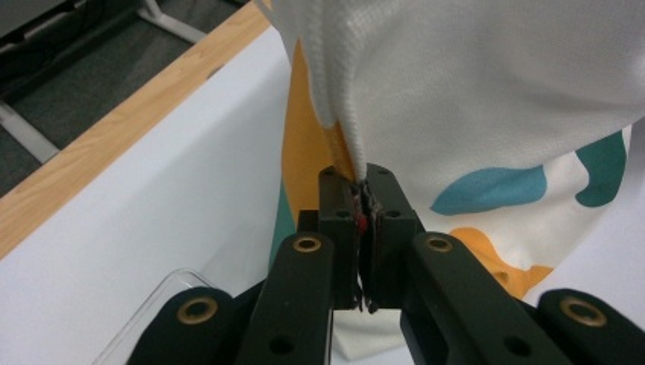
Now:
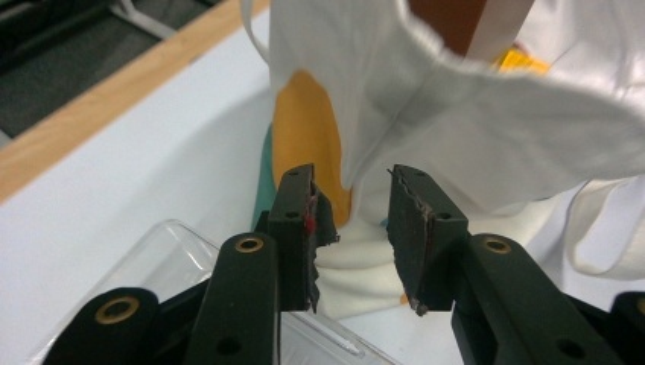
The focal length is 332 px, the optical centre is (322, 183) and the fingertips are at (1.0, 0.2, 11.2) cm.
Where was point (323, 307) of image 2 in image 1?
[343, 348]
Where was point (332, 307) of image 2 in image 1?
[352, 348]
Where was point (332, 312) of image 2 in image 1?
[352, 352]
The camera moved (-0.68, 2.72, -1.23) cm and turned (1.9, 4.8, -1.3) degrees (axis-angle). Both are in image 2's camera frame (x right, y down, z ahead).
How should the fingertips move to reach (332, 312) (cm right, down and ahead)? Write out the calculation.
In image 1: (352, 352)
Lens distortion: small
Corrected for the turn = (352, 352) rotated by (-1.9, -4.8, 1.3) degrees = (320, 366)
Parallax in y = 366 - 312 = 54 px
Pixels from centre = 366 - 183 = 183 px
Depth = (focal length * move down - pixels from centre * move ahead) / parallax = (332 * 2.72 - 183 * (-1.23)) / 54 = (903.04 - (-225.09)) / 54 = 1128.13 / 54 = 20.9 cm
Right of the camera = (x - centre x) * depth / focal length = (332 - 322) * 20.9 / 332 = 0.6 cm
Down from the camera = (y - centre y) * depth / focal length = (312 - 183) * 20.9 / 332 = 8.1 cm
Offset = (right, down, depth) - fingertips = (0.6, 8.1, 20.9) - (1.0, 0.2, 11.2) = (-0.4, 7.9, 9.7) cm
Would closing now pinch that exact spot? no
